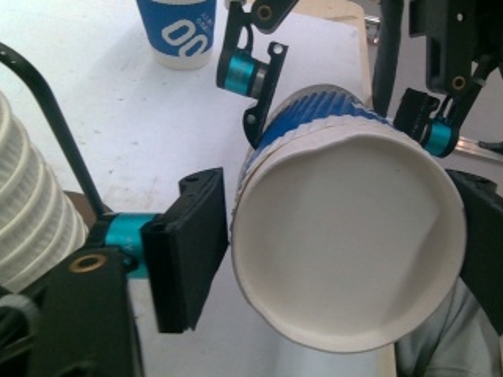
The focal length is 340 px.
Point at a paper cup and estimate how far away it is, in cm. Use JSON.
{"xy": [349, 223], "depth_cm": 8.5}
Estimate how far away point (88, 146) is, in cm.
26.4
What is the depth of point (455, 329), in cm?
32.9
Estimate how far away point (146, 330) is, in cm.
19.4
